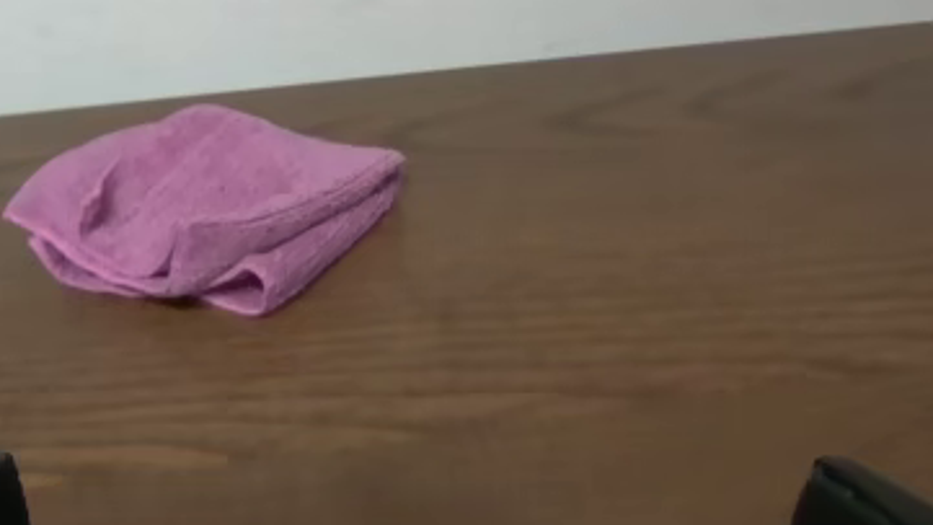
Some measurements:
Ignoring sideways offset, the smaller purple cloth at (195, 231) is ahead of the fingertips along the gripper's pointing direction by 10.6 inches.
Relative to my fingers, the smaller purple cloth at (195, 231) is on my left.
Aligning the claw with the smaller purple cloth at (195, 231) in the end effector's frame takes 3.7 inches left and 4.4 inches down.
